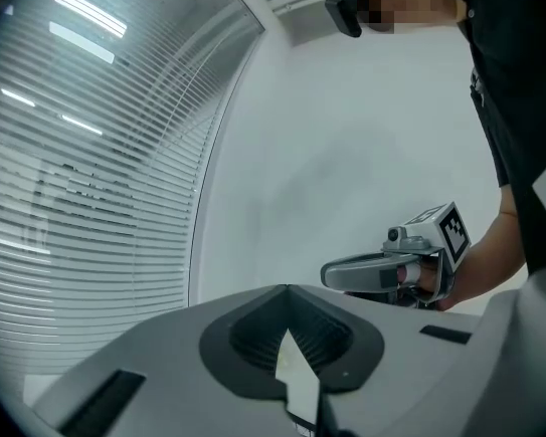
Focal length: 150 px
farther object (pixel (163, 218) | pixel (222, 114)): pixel (222, 114)
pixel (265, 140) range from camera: 28 in
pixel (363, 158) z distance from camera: 19 in
